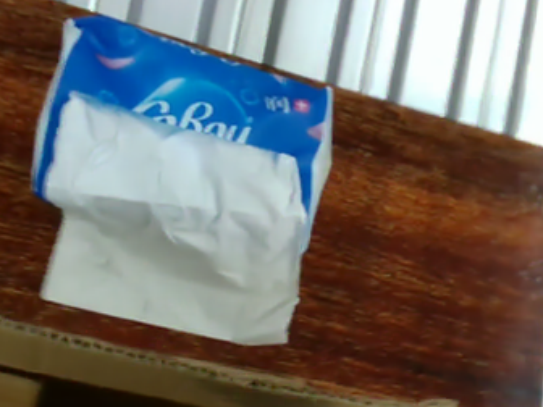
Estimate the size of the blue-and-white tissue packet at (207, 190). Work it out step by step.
Physical size ≈ 14.1 cm
Edge pixels: (35, 148), (312, 216)
Apparent size = √((312 − 35)² + (216 − 148)²) = 285 px
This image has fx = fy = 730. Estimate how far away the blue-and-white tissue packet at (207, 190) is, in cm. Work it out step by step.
Depth = focal length × physical size / apparent size = 730 × 14.1 / 285 = 36.1 cm
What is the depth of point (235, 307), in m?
0.412
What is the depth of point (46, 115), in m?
0.361
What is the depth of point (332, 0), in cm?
44.1
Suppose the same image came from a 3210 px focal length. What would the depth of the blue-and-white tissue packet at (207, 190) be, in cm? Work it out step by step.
Depth = focal length × physical size / apparent size = 3210 × 14.1 / 285 = 158.8 cm
